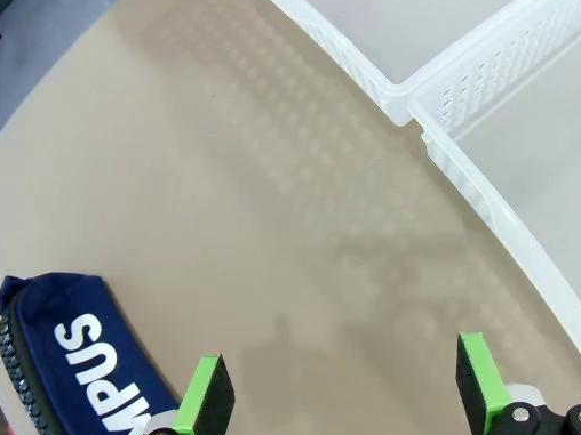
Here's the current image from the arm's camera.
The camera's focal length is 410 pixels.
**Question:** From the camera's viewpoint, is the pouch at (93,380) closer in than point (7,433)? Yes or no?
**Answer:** Yes.

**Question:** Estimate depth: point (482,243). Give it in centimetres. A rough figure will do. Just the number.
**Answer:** 23

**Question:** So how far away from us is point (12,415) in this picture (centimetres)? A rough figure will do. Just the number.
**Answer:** 31

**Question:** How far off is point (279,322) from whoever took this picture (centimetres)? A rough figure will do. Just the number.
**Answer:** 25

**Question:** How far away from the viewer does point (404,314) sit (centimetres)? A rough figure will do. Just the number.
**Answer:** 23

